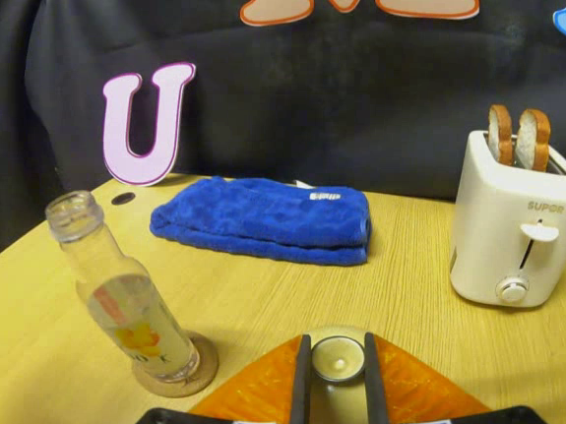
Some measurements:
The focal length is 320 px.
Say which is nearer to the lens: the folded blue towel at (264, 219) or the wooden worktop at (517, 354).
the wooden worktop
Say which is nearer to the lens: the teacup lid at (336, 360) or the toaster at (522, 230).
the teacup lid
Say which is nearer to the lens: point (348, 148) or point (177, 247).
point (177, 247)
